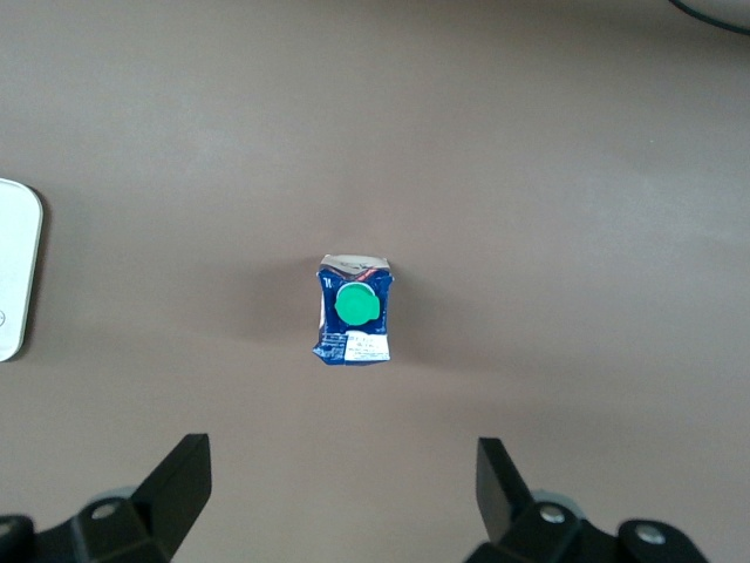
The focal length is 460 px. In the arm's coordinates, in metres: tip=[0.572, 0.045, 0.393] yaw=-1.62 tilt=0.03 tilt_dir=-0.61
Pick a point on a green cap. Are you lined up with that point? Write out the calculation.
Green cap: at (358, 304)
Spot straight below the gripper: (358, 336)
Offset right in the picture ≈ 0.000 m
Offset up in the picture ≈ 0.026 m
Picture right, in the arm's axes = (cos(yaw), sin(yaw)) = (cos(-1.62), sin(-1.62)) = (-0.049, -0.999)
Picture up, in the arm's axes = (-sin(yaw), cos(yaw)) = (0.999, -0.049)
Move = offset right × picture right + offset up × picture up = 0.000 × (-0.049, -0.999) + 0.026 × (0.999, -0.049) = (0.026, -0.001) m
New position = tip + move = (0.572, 0.045) + (0.026, -0.001) = (0.598, 0.044) m
Length of the move = √(0.026² + (-0.001)²) = 0.026 m
Lined up (within 0.02 m)? 0.026 ≥ 0.02, so no
